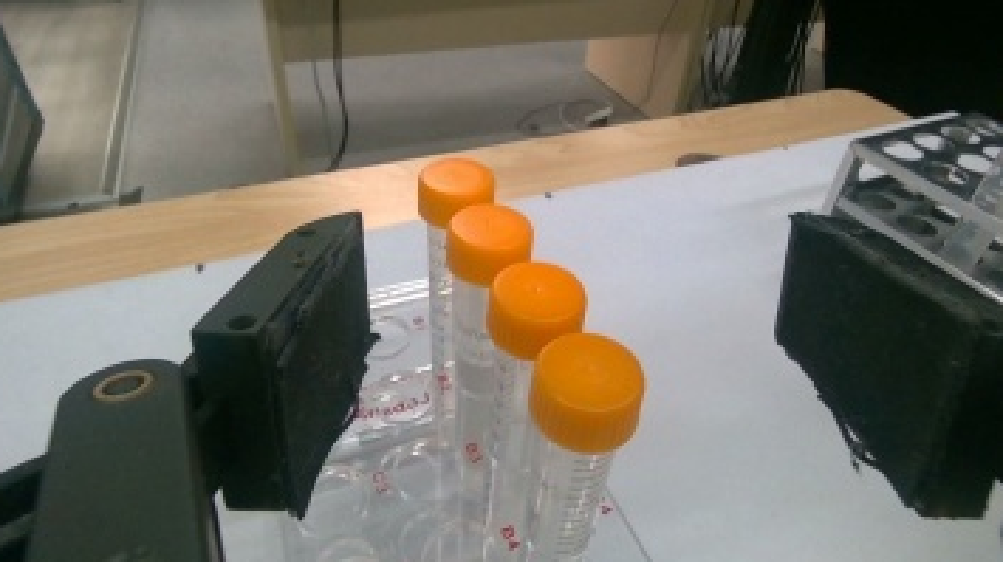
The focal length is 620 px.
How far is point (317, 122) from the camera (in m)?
1.865
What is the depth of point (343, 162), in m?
1.723
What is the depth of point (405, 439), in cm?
22.4
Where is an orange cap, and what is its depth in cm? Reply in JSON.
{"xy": [589, 377], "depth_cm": 11.3}
